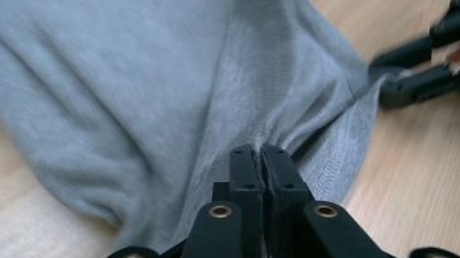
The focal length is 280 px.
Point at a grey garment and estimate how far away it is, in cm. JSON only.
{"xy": [127, 86], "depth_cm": 14.7}
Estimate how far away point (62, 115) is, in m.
0.130
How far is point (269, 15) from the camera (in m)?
0.186
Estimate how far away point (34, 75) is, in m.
0.137
